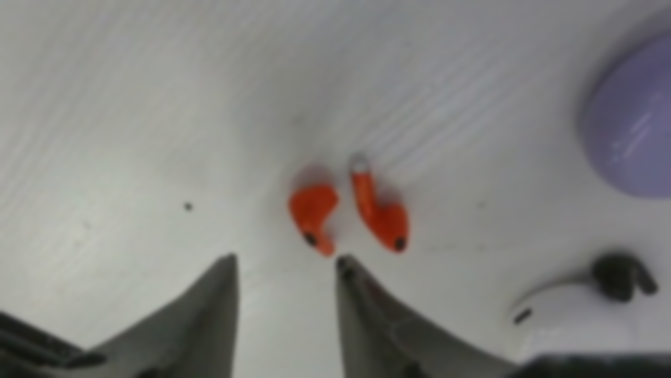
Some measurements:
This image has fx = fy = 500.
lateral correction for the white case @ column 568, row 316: right
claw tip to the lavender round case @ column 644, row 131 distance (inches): 4.0
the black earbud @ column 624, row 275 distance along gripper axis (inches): 0.5
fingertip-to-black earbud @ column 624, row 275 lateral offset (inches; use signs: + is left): -4.8
